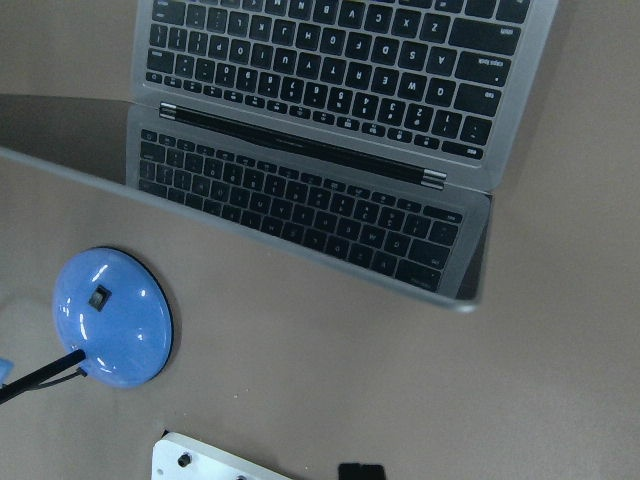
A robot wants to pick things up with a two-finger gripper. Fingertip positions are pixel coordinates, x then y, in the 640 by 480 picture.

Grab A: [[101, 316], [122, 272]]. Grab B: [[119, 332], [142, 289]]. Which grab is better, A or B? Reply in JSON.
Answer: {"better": "A", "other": "misses"}

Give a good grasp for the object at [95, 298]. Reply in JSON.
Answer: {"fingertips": [[96, 283], [125, 305]]}

